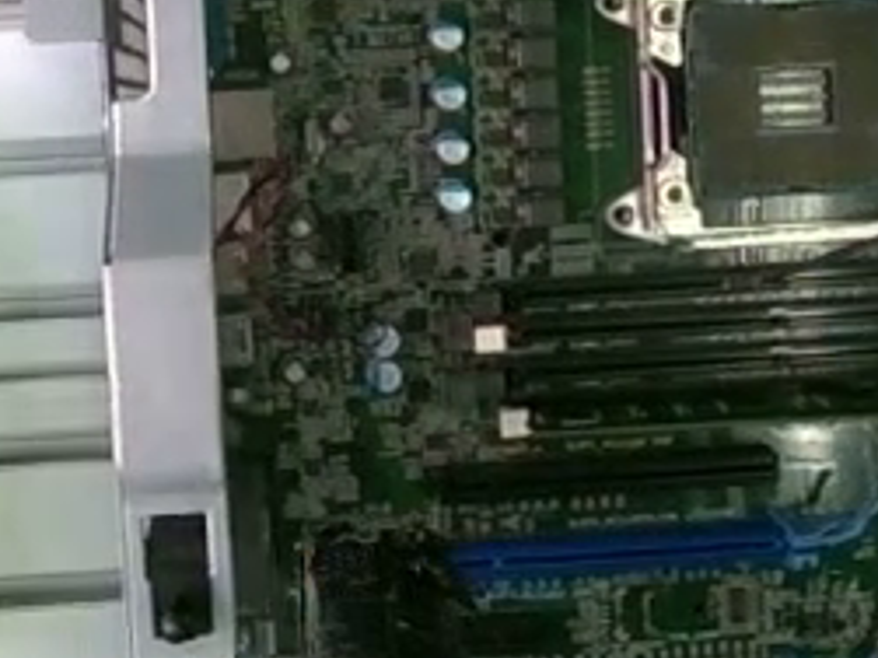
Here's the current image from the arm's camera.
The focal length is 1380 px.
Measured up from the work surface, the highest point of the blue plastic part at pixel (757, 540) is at 29 mm.
